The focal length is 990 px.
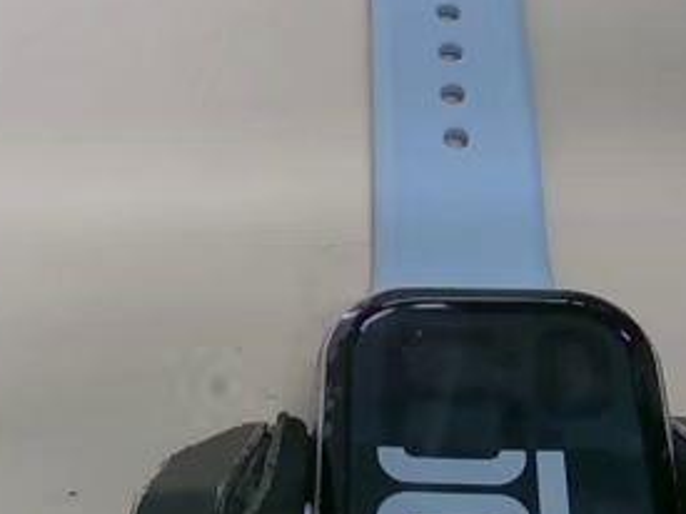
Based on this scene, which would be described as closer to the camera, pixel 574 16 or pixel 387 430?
pixel 387 430

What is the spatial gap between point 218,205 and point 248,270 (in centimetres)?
1.0

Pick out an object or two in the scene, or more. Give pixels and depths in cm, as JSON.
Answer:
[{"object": "pale blue strap", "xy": [457, 111], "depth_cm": 13.2}]

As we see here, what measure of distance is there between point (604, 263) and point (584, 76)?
0.101 feet

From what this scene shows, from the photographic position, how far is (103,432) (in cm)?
10.8

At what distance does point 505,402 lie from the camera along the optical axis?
0.092m

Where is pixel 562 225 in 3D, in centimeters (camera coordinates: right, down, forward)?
(2.8, -0.4, 12.4)

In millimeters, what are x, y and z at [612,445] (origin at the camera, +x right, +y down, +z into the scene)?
(25, 17, 88)

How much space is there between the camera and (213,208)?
0.124m

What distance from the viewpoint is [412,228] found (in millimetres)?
121

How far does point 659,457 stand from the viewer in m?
0.087

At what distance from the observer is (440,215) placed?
12.2 cm

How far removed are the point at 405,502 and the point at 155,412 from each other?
0.035 metres

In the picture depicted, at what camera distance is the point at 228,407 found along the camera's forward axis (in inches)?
4.30

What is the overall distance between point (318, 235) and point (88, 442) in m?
0.036

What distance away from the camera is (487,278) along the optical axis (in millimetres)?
116

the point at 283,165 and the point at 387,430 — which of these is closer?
the point at 387,430
